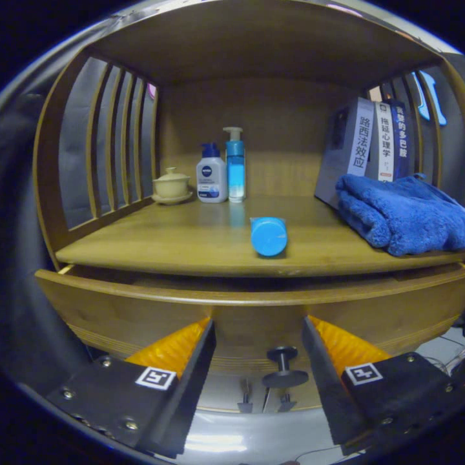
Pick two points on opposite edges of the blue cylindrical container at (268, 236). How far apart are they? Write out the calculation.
Physical size ≈ 3.1 cm
Opposite edges: (250, 237), (287, 237)
Size in the image = 287 − 250 = 37 px
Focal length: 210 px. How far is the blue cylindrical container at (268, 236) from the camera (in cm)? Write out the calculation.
Distance = focal length × physical size / size in the image = 210 × 3.1 / 37 = 17.6 cm
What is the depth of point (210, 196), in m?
0.417
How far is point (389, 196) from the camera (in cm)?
19.6
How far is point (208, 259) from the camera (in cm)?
17.8
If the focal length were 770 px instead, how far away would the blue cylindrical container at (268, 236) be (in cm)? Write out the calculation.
Distance = focal length × physical size / size in the image = 770 × 3.1 / 37 = 64.5 cm
